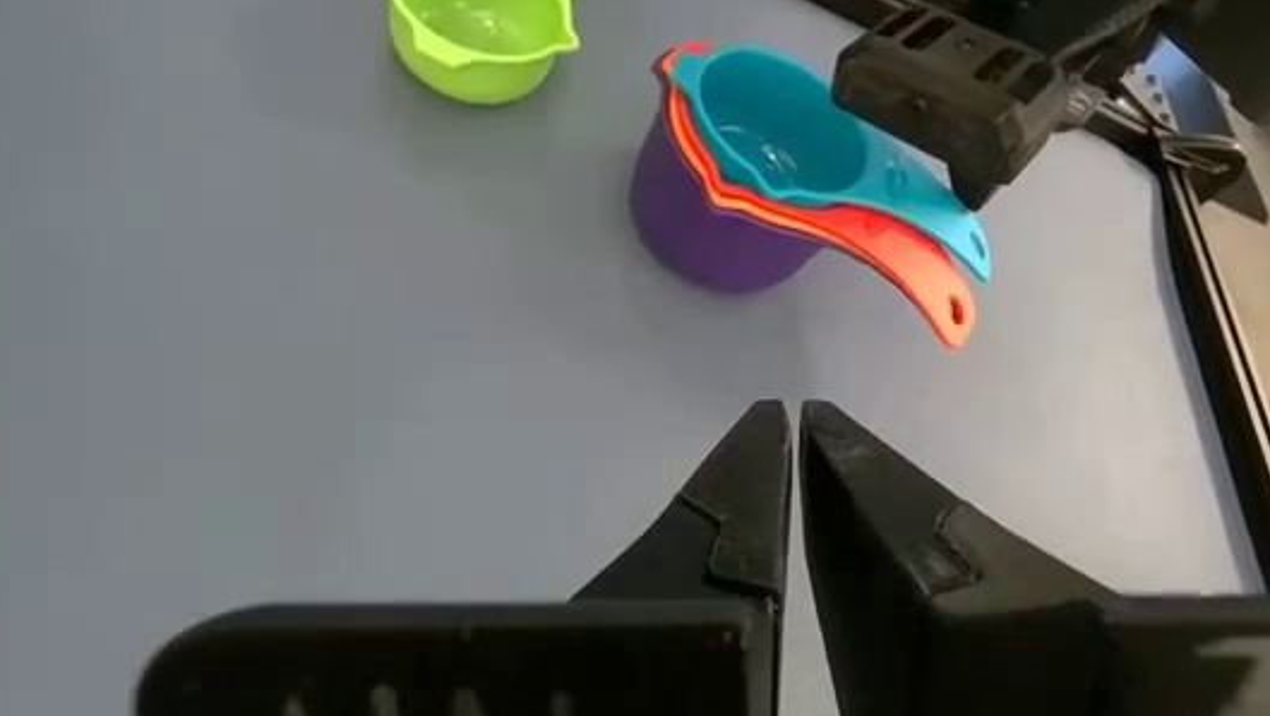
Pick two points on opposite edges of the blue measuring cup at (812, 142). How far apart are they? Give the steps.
Physical span ≈ 11.6 cm
Opposite edges: (678, 85), (969, 210)
Apparent span = sqrt((969 - 678)^2 + (210 - 85)^2) = 317 px
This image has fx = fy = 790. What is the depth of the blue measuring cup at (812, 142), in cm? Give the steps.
Distance from the camera = focal length * physical span / apparent span = 790 * 11.6 / 317 = 28.9 cm
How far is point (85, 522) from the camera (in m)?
0.19
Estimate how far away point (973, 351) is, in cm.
35.2
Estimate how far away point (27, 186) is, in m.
0.22
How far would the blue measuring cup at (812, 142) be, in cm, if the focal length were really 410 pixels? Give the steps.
Distance from the camera = focal length * physical span / apparent span = 410 * 11.6 / 317 = 15.0 cm
